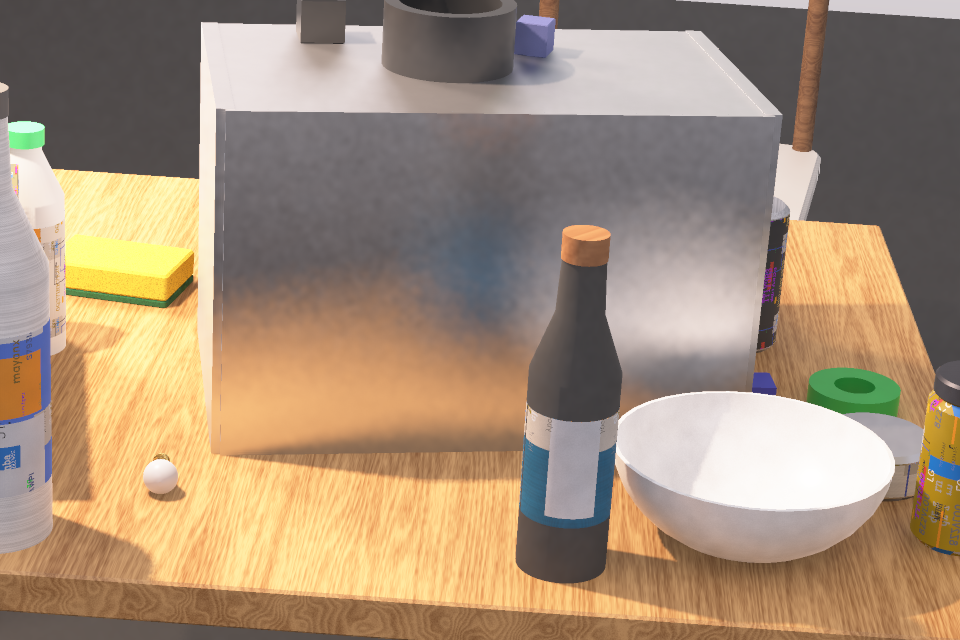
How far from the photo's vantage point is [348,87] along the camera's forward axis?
1.577 metres

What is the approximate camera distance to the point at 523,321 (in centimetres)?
159.9

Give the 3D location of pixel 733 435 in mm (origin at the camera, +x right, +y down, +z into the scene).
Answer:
(181, 83, 1597)

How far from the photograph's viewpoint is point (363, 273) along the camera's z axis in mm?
1566

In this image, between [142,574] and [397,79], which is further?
[397,79]

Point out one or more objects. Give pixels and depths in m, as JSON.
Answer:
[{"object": "bottle", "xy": [571, 423], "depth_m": 1.409}]

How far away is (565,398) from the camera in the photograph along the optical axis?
140.4 cm

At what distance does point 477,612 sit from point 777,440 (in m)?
0.293

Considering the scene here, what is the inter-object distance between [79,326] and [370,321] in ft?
1.108

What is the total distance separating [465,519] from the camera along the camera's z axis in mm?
1529

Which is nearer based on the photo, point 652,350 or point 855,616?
point 855,616

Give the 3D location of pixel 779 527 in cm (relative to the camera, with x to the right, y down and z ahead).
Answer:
(19.1, 13.3, 142.8)

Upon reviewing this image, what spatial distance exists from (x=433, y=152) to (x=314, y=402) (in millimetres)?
202

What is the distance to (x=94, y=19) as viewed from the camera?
546.0 centimetres

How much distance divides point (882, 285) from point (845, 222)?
236.5cm

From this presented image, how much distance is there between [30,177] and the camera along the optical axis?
1699mm

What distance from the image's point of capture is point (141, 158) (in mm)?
4462
